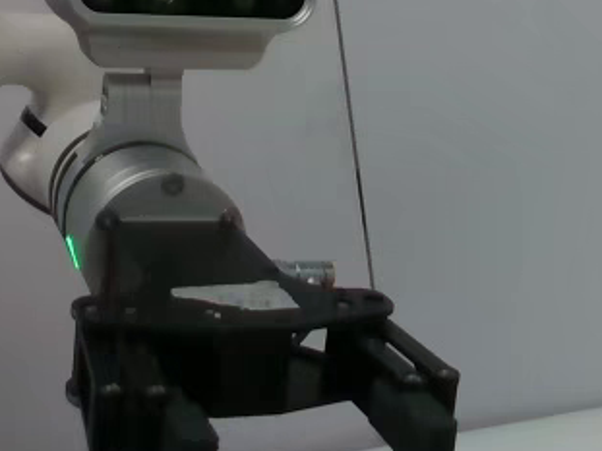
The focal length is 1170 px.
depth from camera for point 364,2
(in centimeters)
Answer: 89.3 centimeters
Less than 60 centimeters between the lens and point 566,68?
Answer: nope
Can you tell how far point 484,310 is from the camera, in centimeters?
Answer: 97.1 centimeters
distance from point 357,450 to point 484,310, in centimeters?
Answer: 15.4 centimeters
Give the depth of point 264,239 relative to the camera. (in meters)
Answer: 0.933 meters
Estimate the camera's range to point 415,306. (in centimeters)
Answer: 96.2 centimeters
